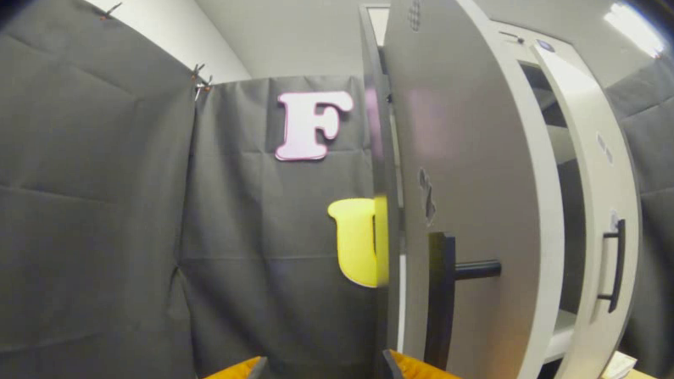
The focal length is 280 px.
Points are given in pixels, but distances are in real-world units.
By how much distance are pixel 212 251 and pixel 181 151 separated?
43.4 centimetres

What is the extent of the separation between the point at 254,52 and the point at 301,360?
3007 mm

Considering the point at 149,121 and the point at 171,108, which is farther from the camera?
the point at 171,108

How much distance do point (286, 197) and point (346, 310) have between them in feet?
1.49

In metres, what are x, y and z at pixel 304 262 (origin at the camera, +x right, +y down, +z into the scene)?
(-0.098, 0.253, 0.798)

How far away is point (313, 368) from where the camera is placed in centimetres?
71.7

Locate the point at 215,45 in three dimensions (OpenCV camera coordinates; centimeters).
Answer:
(-103.5, -150.4, 192.9)

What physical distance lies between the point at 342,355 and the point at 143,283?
68.3 centimetres

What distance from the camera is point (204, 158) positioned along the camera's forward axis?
2.974 feet

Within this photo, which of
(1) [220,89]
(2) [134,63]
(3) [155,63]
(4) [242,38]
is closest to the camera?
(2) [134,63]

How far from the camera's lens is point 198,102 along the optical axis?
1.01m

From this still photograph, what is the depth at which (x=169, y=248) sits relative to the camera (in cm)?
73.7

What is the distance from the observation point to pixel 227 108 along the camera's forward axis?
1003 mm

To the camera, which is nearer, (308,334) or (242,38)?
(308,334)

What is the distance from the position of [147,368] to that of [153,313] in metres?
0.21

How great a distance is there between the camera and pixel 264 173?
2.958ft

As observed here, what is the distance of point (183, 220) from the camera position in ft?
2.68

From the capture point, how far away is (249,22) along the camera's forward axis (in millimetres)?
1976

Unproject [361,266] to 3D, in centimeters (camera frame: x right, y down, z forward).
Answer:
(7.7, 26.3, 78.6)

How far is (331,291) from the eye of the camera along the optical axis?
2.535 ft

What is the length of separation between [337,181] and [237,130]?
0.45 metres

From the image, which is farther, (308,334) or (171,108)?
(171,108)

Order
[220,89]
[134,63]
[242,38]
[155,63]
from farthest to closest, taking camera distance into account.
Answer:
[242,38] → [220,89] → [155,63] → [134,63]
